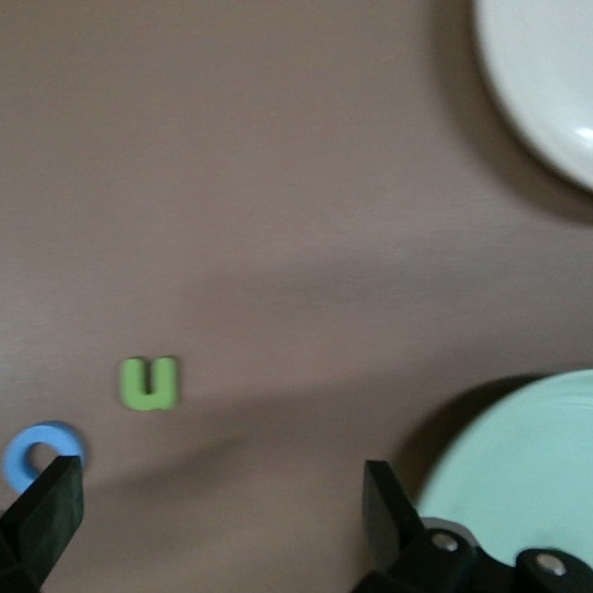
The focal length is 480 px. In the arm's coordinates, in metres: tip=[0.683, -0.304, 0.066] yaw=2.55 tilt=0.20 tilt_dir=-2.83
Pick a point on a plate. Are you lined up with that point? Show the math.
Plate: pixel (561, 61)
Where the gripper would land: (214, 439)
Gap right in the image ≈ 0.184 m
Gap up in the image ≈ 0.192 m
Image right, in the arm's axes = (cos(yaw), sin(yaw)) = (cos(2.55), sin(2.55)) = (-0.830, 0.558)
Image up, in the arm's axes = (-sin(yaw), cos(yaw)) = (-0.558, -0.830)
Move = gap right · image right + gap up · image up = 0.184 · (-0.830, 0.558) + 0.192 · (-0.558, -0.830) = (-0.260, -0.057) m
Target = tip + move = (0.683, -0.304) + (-0.260, -0.057) = (0.423, -0.361) m
Distance to move = √((-0.260)² + (-0.057)²) = 0.266 m
Lined up (within 0.02 m)? 0.266 ≥ 0.02, so no
